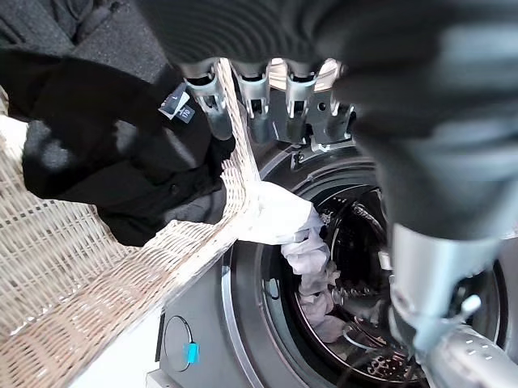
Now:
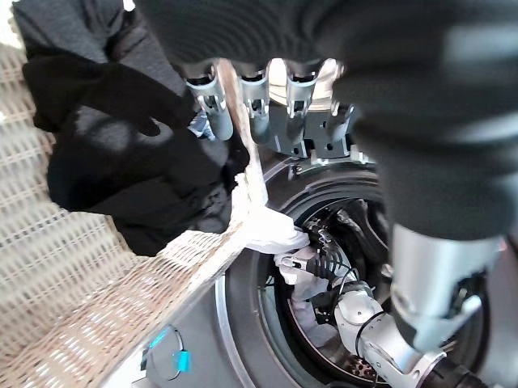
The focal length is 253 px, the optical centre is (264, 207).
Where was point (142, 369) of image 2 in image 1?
[156, 360]
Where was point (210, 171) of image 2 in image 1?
[189, 156]
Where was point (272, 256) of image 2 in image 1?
[279, 247]
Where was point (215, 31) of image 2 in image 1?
on the gripper
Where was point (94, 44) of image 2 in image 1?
[58, 29]
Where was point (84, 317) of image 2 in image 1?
[73, 305]
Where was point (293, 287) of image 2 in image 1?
[300, 279]
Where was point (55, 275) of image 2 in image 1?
[42, 264]
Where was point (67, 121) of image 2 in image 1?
[35, 108]
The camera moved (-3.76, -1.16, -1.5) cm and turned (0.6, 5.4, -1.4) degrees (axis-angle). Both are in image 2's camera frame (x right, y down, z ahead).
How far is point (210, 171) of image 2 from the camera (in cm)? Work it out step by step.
Same point in image 1: (189, 156)
Lens distortion: small
With the camera's turn undone = (189, 156) rotated by (-0.6, -5.4, 1.4) degrees = (164, 155)
Shift in x = 164 - 210 = -46 px
Pixels from centre = 164 - 264 = -100 px
Depth = (focal length × move right - pixels from centre × move ahead) / shift = (253 × (-3.76) - (-100) × (-1.5)) / (-46) = (-951.28 - 150) / (-46) = -1101.28 / (-46) = 23.9 cm
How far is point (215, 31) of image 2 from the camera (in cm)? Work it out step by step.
Same point in image 1: it moves with the camera, so can't triangulate
Estimated depth ≈ 6.6 cm
